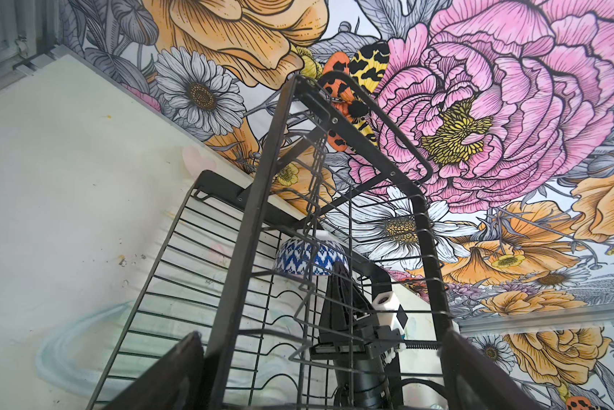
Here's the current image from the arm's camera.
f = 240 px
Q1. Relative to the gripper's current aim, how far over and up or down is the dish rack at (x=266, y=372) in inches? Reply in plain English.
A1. 3.0 inches to the left and 9.3 inches down in the end effector's frame.

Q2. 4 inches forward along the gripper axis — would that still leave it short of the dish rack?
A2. Yes

